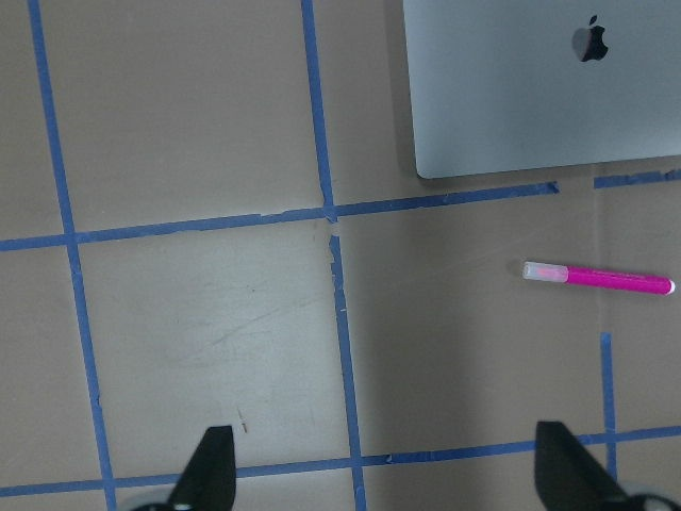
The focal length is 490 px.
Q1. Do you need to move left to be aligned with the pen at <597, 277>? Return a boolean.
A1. False

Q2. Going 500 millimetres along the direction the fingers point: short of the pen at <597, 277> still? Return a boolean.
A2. False

